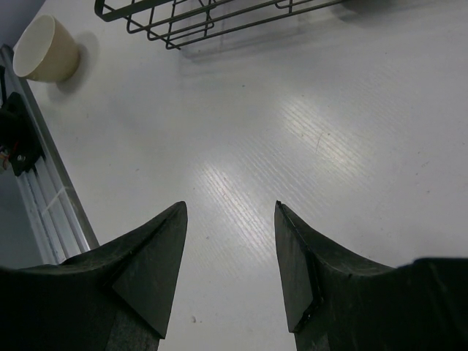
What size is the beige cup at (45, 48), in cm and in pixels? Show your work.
Physical size: about 11.7 cm
Endpoints: (18, 42), (79, 57)
Size in the image = sqrt((79 - 18)^2 + (57 - 42)^2) = 63 px
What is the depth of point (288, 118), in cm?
30.2
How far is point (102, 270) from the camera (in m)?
0.064
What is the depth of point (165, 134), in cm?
37.8
